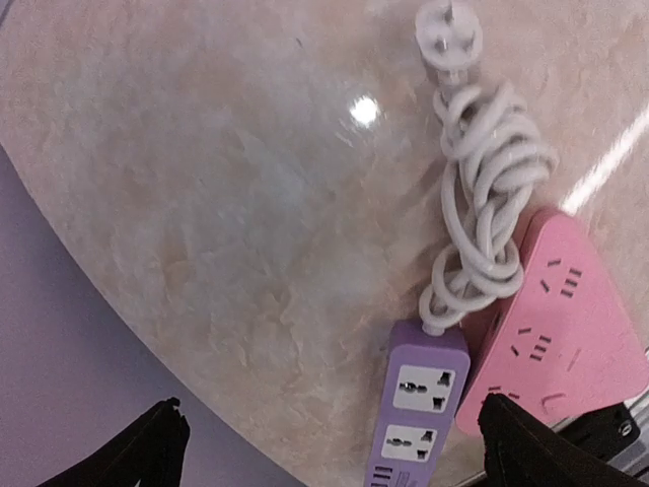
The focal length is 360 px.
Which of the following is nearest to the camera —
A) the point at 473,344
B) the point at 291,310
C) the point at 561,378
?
the point at 561,378

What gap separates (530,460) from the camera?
6.3 centimetres

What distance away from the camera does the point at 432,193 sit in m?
0.203

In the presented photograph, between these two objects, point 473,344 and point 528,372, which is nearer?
point 528,372

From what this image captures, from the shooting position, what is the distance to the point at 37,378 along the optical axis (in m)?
0.219

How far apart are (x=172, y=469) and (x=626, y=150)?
276mm

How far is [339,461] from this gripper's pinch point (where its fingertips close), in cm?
22.4

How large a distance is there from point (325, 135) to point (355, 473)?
0.276 meters

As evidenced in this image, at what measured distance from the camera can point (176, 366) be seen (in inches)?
11.24

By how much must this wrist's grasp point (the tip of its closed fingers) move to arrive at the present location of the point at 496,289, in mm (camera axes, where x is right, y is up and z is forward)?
(84, 28, 70)

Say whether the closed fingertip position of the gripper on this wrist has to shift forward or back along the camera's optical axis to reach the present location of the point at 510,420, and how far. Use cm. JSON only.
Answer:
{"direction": "back", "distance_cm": 1.9}

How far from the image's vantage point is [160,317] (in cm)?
27.4

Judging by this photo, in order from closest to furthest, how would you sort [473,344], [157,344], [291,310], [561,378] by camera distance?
[561,378]
[473,344]
[291,310]
[157,344]

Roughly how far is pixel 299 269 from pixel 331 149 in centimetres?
7.9

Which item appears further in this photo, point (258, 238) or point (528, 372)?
point (258, 238)

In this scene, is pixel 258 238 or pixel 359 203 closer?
pixel 359 203

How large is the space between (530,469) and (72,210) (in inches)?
14.22

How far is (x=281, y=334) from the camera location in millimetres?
250

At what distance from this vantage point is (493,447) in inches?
3.28

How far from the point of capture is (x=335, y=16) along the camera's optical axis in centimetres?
18.8

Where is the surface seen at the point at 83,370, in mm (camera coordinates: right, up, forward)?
(-220, -115, 261)

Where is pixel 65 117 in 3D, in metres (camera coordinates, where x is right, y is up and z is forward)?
(-0.237, 0.115, 0.252)

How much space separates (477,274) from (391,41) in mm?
140

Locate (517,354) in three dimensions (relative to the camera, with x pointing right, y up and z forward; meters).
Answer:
(0.111, -0.064, 0.180)

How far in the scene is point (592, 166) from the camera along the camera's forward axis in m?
0.174

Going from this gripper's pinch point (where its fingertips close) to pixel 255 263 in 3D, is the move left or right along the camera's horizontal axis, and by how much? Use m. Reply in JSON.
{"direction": "left", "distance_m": 0.049}

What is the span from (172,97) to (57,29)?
0.184 metres
